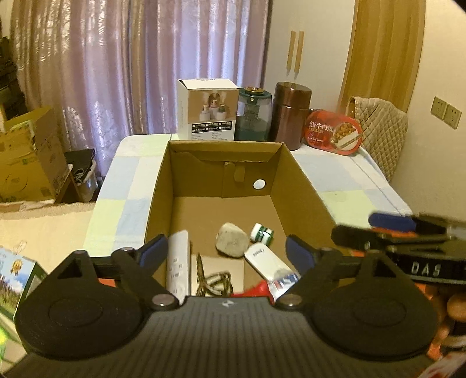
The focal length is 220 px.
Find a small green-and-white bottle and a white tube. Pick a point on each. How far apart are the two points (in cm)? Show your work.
Small green-and-white bottle: at (262, 232), depth ~ 35.1 cm
White tube: at (269, 263), depth ~ 31.5 cm
Offset in the image plane ~ 4.3 cm
Depth offset = 35.1 - 31.5 = 3.6 cm
Distance = sqrt(offset in the image plane**2 + depth offset**2) = sqrt(4.3**2 + 3.6**2) = 5.6 cm
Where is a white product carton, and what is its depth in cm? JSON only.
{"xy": [207, 113], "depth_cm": 51.2}
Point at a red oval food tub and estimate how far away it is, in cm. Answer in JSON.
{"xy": [333, 132], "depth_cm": 63.5}
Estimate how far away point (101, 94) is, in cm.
120.0
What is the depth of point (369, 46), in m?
0.56
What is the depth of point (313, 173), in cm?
55.9
